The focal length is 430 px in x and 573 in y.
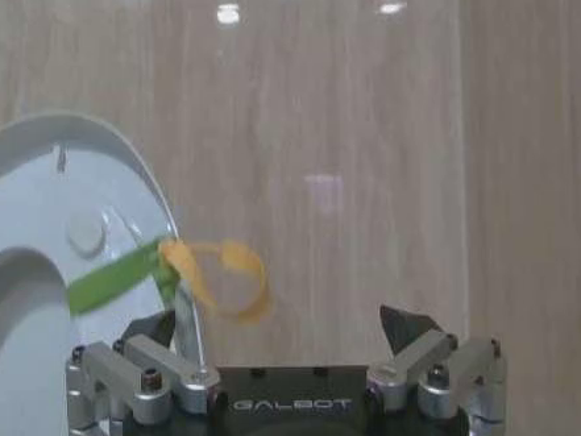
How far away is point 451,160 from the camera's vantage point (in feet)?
2.141

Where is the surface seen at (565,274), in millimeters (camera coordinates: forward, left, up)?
(417, -257, -39)

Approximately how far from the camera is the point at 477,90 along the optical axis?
59.7 centimetres

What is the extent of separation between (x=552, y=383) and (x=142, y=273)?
401mm

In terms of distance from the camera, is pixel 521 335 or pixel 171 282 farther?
pixel 521 335

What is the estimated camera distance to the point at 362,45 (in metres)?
0.654

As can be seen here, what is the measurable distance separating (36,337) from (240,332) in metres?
0.326

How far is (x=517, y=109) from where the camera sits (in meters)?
0.499

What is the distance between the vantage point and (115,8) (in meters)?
0.672

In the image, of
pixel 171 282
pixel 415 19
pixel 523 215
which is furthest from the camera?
pixel 415 19

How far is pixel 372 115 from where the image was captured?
656mm

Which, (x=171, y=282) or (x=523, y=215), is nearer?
(x=171, y=282)

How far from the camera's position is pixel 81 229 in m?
0.375

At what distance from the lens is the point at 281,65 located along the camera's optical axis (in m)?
0.660

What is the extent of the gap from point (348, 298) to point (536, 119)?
31.3 centimetres

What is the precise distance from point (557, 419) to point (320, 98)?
419 millimetres

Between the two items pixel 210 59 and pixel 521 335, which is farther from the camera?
pixel 210 59

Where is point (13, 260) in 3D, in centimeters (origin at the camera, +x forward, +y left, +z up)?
(39.6, 26.5, -3.1)

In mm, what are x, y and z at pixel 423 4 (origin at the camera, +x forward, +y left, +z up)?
(649, -200, 242)

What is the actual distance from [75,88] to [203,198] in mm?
254

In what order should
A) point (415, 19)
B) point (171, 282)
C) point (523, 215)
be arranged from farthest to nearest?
point (415, 19), point (523, 215), point (171, 282)

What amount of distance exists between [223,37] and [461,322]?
19.06 inches

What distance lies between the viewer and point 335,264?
2.174ft
